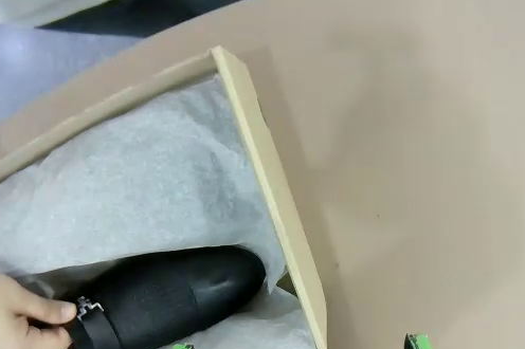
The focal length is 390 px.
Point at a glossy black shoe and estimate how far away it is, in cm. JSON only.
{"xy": [157, 298], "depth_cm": 27.8}
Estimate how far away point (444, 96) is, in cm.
28.4
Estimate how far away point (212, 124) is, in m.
0.25
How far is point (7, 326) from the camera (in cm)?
25.3
